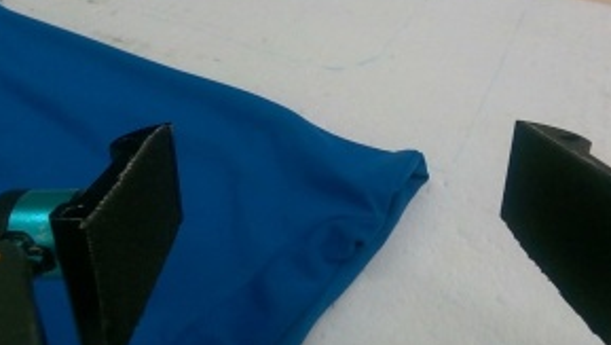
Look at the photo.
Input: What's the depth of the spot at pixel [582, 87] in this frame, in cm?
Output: Around 27.6 cm.
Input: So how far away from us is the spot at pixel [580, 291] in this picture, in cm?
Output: The depth is 8.5 cm.
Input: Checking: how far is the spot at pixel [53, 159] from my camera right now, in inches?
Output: Around 8.7 in.
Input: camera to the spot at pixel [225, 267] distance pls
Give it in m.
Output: That's 0.180 m.
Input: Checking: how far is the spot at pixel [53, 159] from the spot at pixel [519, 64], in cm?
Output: Looks like 27.7 cm.
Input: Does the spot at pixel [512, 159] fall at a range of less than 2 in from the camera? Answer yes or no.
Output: No.
